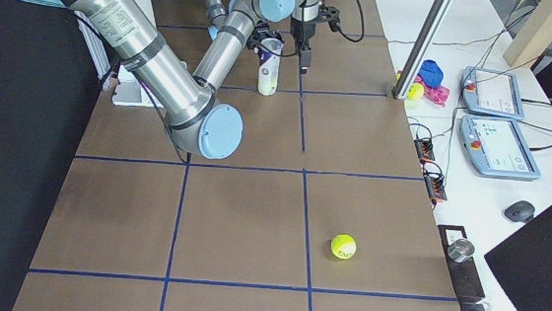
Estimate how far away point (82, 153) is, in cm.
127.6
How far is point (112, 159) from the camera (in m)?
1.263
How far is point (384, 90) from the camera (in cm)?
146.3
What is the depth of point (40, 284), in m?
1.011
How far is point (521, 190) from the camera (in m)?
1.315
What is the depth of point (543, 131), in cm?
148.0
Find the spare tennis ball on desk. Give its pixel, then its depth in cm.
(416, 91), 154.8 cm
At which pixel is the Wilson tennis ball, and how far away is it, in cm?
(343, 246), 102.0 cm
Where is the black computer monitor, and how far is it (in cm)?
(522, 263), 88.4 cm
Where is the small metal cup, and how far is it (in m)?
(459, 250), 1.079 m
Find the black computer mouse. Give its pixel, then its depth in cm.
(519, 211), 123.2 cm
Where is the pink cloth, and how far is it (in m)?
(440, 95), 1.573 m
